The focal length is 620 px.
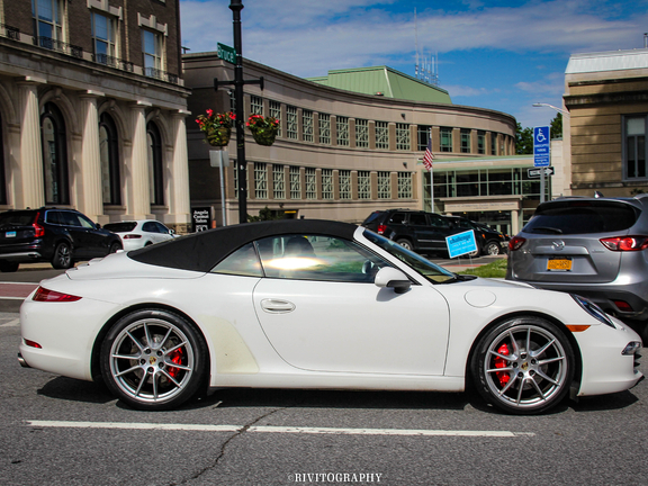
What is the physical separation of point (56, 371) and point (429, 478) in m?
2.83

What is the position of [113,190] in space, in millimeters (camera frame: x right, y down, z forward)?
(-10820, -2685, 31964)

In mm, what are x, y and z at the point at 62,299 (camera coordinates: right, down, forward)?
(-1915, 416, 4567)

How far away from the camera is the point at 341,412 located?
4448mm

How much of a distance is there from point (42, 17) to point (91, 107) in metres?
4.20

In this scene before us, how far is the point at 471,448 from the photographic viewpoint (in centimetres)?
371

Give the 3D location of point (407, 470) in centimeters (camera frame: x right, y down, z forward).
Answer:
(46, 124, 337)

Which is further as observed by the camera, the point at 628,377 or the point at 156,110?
the point at 156,110

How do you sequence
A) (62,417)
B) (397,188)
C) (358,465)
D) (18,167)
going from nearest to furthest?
1. (358,465)
2. (62,417)
3. (18,167)
4. (397,188)

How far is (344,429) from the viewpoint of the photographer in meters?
4.06

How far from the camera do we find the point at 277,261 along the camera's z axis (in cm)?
463

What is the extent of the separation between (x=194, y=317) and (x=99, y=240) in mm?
16289

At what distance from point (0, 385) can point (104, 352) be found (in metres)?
1.44

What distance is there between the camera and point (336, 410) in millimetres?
4503

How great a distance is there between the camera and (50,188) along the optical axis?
91.4 ft

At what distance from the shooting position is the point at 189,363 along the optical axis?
4.40 m

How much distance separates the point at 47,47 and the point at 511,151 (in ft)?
170

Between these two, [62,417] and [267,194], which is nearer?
[62,417]

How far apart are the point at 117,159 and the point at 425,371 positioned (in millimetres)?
30438

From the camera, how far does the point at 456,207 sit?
2024 inches

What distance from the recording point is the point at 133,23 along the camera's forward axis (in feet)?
106

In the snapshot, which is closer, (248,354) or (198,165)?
(248,354)

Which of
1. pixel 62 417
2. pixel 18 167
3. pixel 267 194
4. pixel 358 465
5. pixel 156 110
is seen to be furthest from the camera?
pixel 267 194
